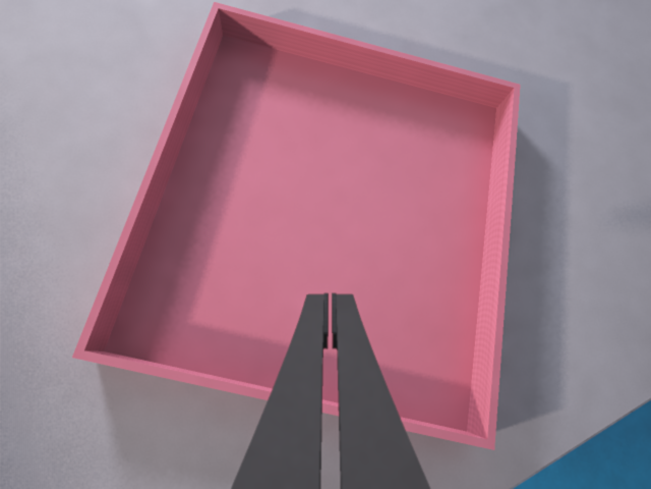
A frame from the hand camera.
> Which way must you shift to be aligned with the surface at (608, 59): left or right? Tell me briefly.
Measured against the claw, the surface at (608, 59) lies right.
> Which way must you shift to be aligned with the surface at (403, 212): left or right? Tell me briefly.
Measured against the claw, the surface at (403, 212) lies right.
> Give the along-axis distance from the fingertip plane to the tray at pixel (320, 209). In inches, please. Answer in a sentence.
Moving straight along its axis, the tool tip reaches the level of the tray at pixel (320, 209) after 4.1 in.
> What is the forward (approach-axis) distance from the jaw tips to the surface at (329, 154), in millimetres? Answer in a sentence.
The gripper's remaining advance to be level with the surface at (329, 154) is 131 mm.
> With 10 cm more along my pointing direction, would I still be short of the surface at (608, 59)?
Yes.
